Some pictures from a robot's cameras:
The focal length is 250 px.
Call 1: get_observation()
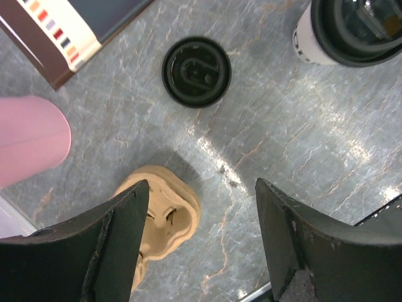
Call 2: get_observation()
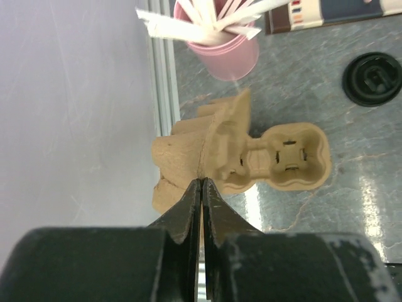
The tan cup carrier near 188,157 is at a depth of 15.8 cm.
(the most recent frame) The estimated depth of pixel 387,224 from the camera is 40.6 cm.
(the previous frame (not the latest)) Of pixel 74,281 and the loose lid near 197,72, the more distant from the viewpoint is the loose lid near 197,72.
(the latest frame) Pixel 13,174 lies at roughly 24.4 cm from the camera.
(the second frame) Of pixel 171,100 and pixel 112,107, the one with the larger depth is pixel 171,100.
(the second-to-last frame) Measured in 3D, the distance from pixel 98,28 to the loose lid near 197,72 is 13.9 cm.
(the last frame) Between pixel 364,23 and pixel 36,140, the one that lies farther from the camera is pixel 364,23.
